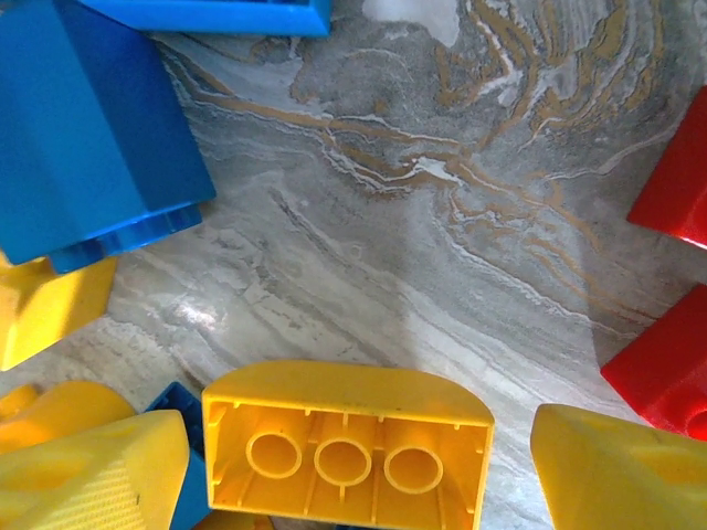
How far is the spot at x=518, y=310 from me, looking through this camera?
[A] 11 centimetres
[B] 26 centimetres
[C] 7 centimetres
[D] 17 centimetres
[A]
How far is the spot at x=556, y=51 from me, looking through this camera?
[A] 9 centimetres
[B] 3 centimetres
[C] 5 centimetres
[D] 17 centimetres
[A]
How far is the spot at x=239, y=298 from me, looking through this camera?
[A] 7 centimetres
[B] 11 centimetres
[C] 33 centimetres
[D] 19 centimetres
[B]
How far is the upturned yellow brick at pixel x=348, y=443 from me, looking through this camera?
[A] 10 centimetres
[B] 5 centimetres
[A]
